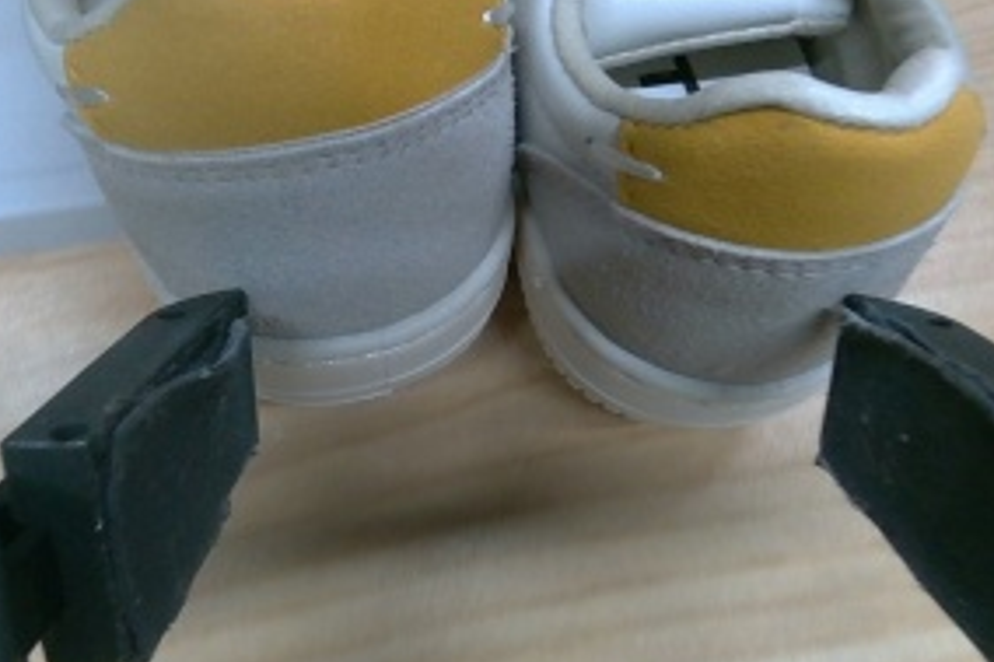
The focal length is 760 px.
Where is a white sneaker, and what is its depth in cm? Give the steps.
Pixel: (750, 120)
Edge pixels: (524, 155), (981, 117)
Span in the image = sqrt((981 - 524)^2 + (155 - 117)^2) = 459 px
Physical span: about 5.0 cm
Distance from the camera = focal length * physical span / span in the image = 760 * 5.0 / 459 = 8.3 cm
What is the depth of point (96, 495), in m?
0.063
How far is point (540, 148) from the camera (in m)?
0.098
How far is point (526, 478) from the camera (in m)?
0.138
